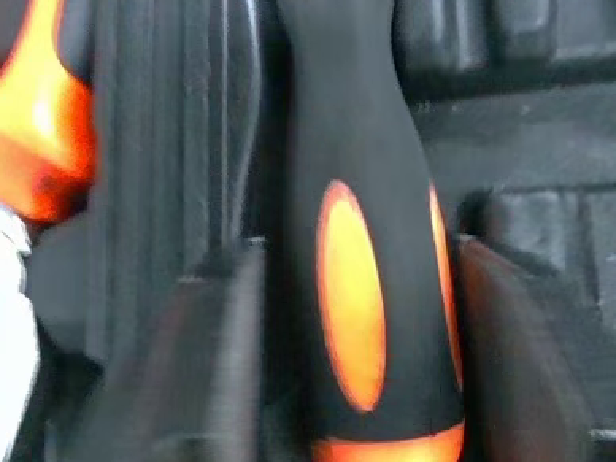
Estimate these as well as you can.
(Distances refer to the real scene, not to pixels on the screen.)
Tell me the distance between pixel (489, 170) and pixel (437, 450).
4.7cm
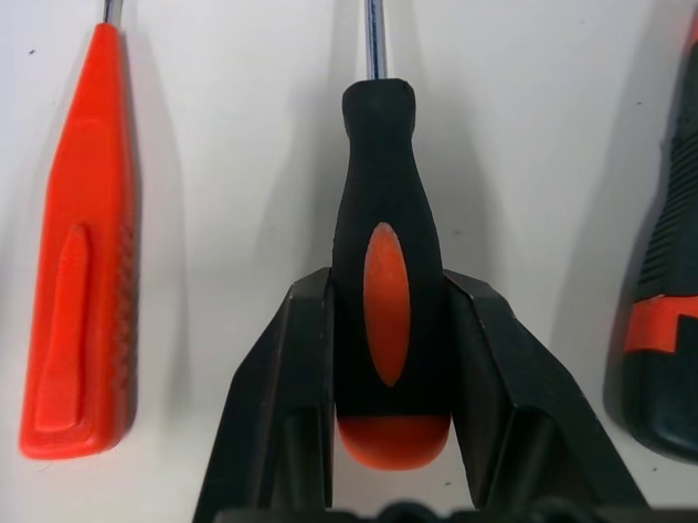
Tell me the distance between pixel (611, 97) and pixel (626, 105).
0.5cm
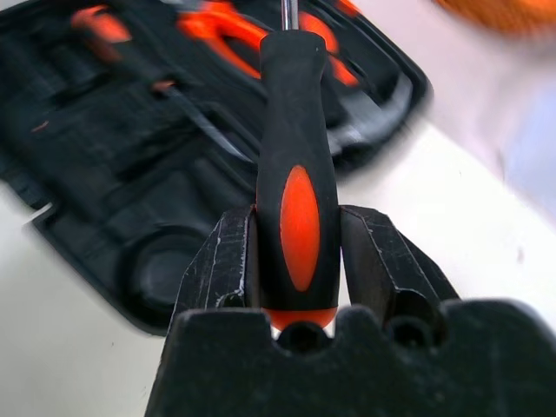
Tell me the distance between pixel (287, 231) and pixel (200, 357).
5.0cm
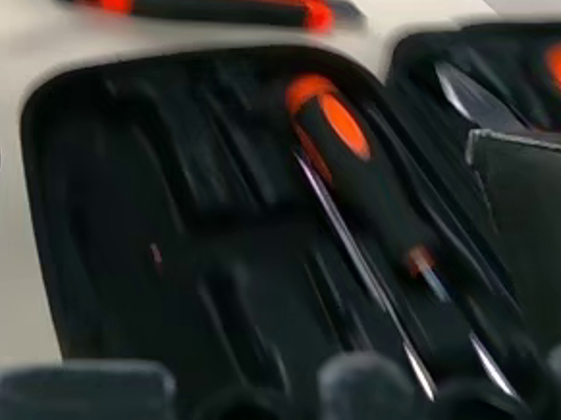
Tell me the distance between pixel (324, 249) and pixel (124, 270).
6.6cm
